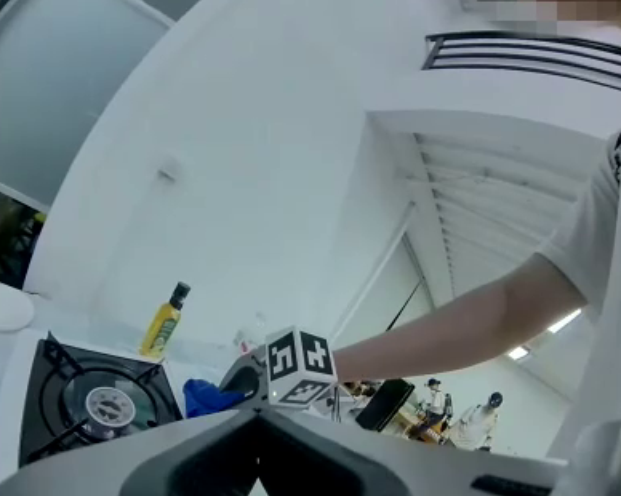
**Question:** Camera-to-point column 269, row 319 range?
**Answer:** Point column 269, row 319 appears at a camera distance of 5 feet.

**Question:** If you measured from the camera, would the bottle near column 165, row 317 or point column 394, row 316 be closer?
**Answer:** When the bottle near column 165, row 317 and point column 394, row 316 are compared by distance to the camera, the closer is the bottle near column 165, row 317.

**Question:** Could you estimate how much farther point column 260, row 114 is from the camera than point column 287, row 330?
**Answer:** Relative to point column 287, row 330, point column 260, row 114 is further back by 3 feet.

**Question:** Looking at this photo, is point column 95, row 357 or point column 424, row 231 farther from where the picture was taken?
**Answer:** Measured from the camera, the farther of point column 95, row 357 and point column 424, row 231 is point column 424, row 231.

**Question:** I'd like the distance from the camera to point column 439, row 234.
**Answer:** In this image, the depth of point column 439, row 234 is roughly 10 feet.

